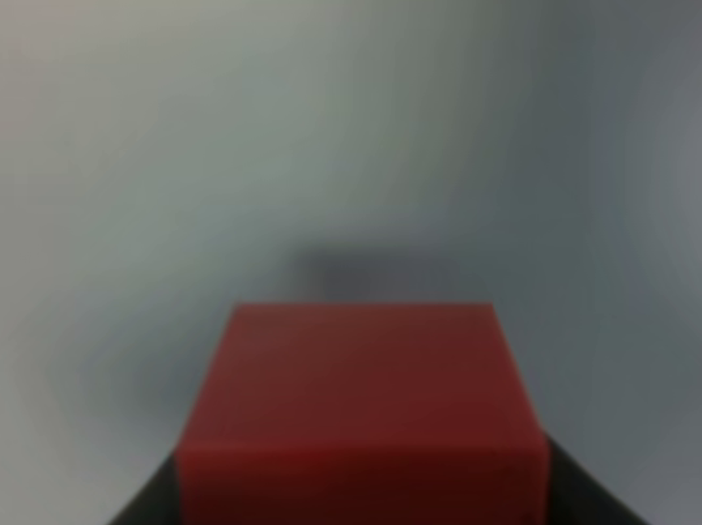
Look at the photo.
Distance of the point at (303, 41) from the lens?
13.9 cm.

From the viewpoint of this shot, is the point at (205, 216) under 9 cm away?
No.

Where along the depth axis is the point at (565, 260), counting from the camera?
15.7 cm.

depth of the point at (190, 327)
16.0 cm.

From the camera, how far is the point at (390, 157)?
14.7 cm.

